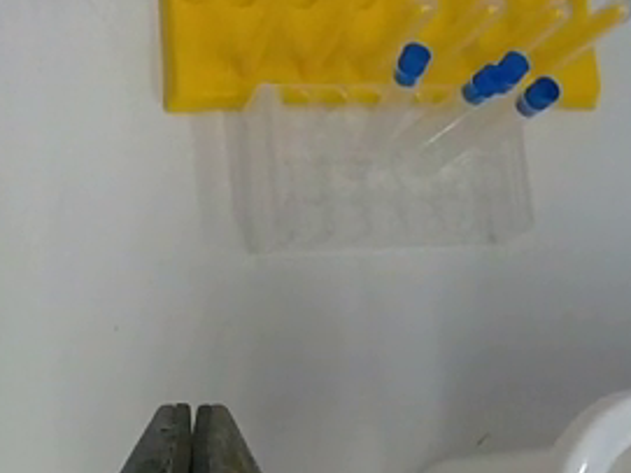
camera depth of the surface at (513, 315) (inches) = 19
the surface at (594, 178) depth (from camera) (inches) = 20
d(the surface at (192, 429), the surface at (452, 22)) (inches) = 14
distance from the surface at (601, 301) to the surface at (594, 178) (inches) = 3
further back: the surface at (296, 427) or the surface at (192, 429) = surface at (296, 427)
